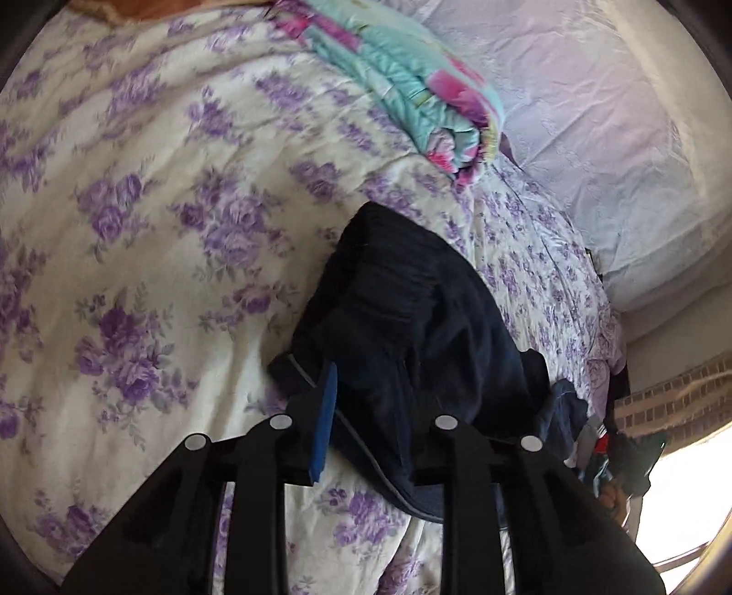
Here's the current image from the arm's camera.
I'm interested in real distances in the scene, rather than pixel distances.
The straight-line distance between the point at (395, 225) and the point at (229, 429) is 143mm.
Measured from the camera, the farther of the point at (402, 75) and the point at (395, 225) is the point at (402, 75).
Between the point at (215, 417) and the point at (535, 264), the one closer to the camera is the point at (215, 417).
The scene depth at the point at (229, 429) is 114mm.
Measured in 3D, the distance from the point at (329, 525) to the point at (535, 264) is 688mm.
